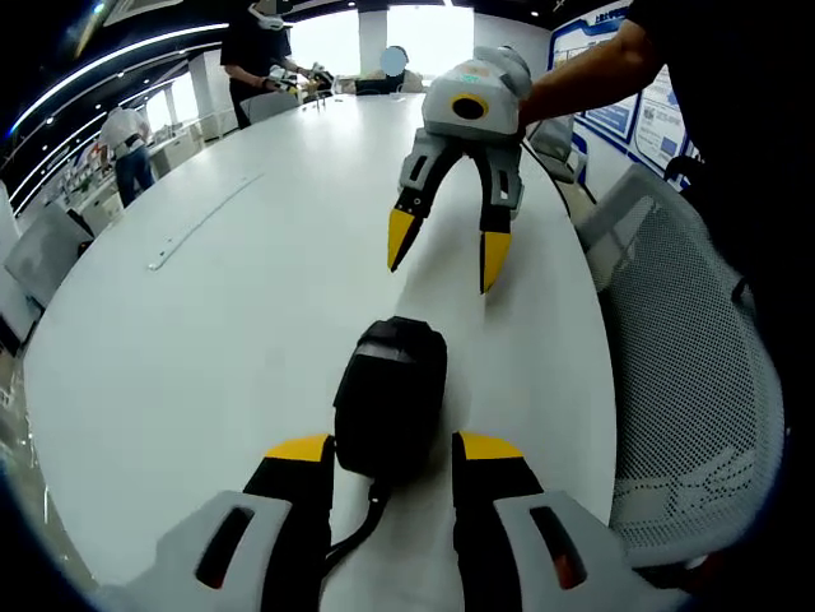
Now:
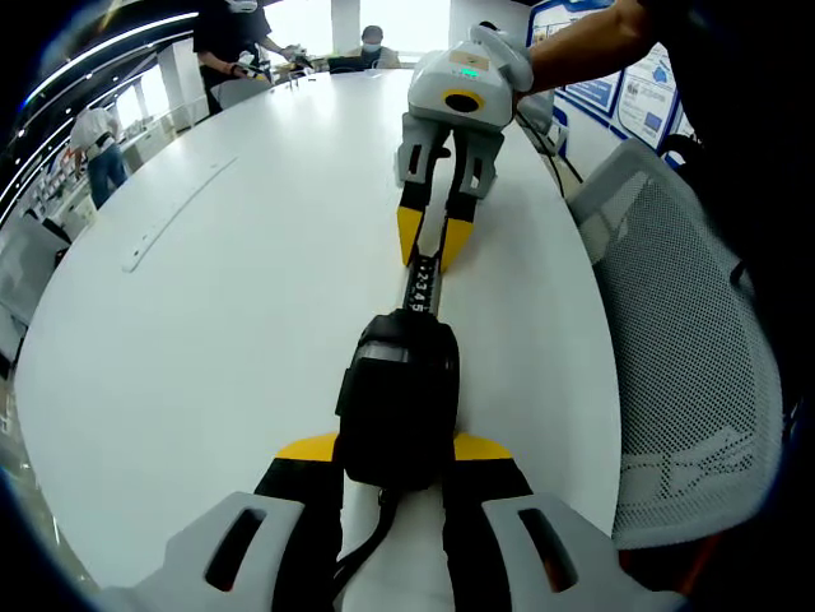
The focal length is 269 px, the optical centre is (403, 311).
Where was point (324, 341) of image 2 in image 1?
[334, 340]
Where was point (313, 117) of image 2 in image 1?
[338, 137]
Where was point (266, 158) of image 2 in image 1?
[292, 173]
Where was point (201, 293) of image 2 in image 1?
[224, 291]
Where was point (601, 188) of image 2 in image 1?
[609, 212]
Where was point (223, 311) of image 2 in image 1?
[243, 308]
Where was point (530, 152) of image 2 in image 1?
[540, 173]
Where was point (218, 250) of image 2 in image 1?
[242, 254]
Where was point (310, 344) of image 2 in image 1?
[321, 343]
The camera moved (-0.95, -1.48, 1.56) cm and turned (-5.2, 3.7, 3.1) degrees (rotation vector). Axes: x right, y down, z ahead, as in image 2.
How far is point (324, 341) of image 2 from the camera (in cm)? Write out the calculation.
Match in image 1: (334, 340)
Lens distortion: small
Without the rotation = (334, 340) rotated by (5.2, -3.7, -3.1) degrees = (317, 320)
Shift in y = 320 - 341 = -21 px
Pixels from centre = 320 - 311 = 9 px
Depth = (focal length · move down - pixels from centre · move ahead) / shift = (269 · (-1.48) - 9 · 1.56) / (-21) = (-398.12 - 14.04) / (-21) = -412.16 / (-21) = 19.6 cm
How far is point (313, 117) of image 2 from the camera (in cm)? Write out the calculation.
Match in image 1: (338, 137)
Lens distortion: too large to triangulate
Depth ≈ 51.5 cm
